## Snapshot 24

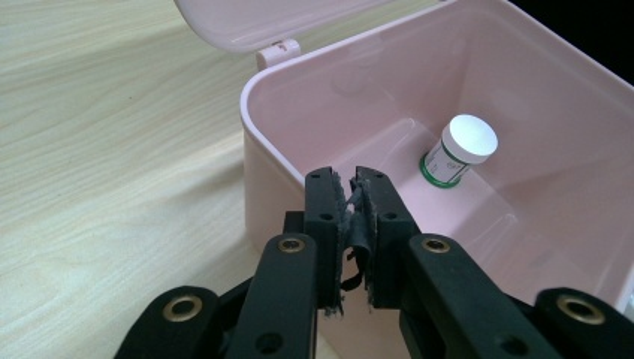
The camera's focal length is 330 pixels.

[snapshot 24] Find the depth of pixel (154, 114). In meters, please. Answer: around 0.269 metres
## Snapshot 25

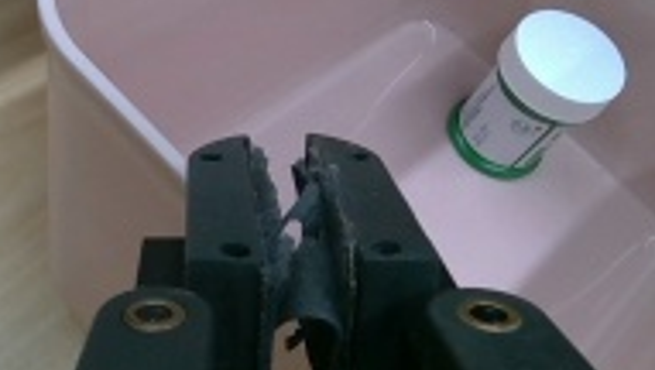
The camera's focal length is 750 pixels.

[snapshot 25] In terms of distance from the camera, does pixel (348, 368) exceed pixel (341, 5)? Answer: no
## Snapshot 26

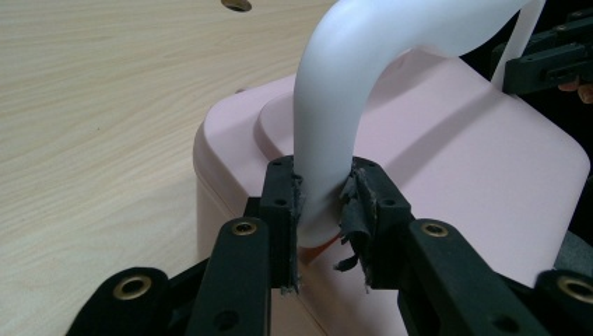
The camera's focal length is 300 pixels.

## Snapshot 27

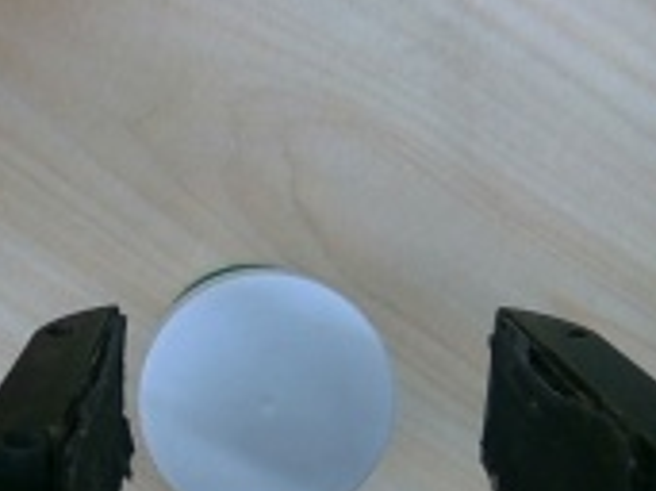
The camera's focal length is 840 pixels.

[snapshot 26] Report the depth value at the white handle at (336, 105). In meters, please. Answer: around 0.083 metres
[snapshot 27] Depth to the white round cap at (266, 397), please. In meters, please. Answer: around 0.127 metres
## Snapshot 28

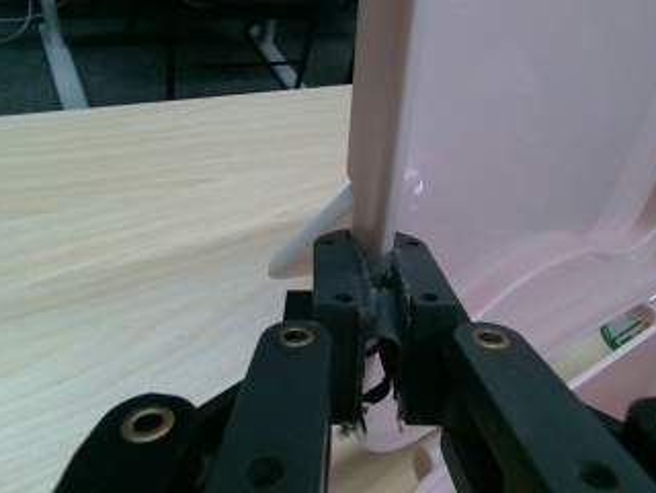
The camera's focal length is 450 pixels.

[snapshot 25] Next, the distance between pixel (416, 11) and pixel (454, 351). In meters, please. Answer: around 0.267 metres
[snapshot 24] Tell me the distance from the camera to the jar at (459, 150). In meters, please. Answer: around 0.245 metres
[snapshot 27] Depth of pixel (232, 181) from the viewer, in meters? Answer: around 0.181 metres
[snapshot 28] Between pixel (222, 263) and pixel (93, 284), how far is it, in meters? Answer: around 0.084 metres
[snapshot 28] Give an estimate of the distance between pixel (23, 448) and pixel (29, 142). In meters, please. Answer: around 0.241 metres
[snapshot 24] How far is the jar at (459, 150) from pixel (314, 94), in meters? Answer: around 0.129 metres
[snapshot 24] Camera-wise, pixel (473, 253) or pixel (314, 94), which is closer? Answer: pixel (314, 94)
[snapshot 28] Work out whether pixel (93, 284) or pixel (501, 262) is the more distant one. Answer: pixel (93, 284)
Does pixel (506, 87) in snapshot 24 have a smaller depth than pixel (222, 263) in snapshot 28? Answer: yes
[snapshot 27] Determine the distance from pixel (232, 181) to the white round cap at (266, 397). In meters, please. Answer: around 0.067 metres
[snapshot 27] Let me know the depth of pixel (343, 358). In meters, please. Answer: around 0.128 metres
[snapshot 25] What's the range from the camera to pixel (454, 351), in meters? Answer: around 0.069 metres
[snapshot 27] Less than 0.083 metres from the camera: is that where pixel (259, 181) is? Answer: no
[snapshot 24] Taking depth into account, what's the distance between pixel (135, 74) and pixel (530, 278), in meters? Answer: around 0.372 metres
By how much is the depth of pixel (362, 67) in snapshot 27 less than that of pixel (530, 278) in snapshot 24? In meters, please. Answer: 0.066 metres
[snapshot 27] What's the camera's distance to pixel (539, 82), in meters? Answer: around 0.191 metres
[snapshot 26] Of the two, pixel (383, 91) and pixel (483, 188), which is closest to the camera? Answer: pixel (483, 188)
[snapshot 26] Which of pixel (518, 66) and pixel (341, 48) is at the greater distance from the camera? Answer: pixel (518, 66)
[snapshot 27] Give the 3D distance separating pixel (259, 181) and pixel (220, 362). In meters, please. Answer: around 0.064 metres
